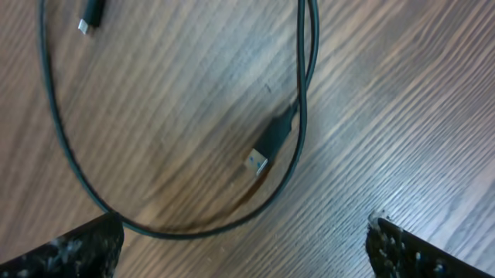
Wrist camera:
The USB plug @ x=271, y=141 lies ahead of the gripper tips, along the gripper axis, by 8 centimetres.
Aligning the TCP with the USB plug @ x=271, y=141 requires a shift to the right.
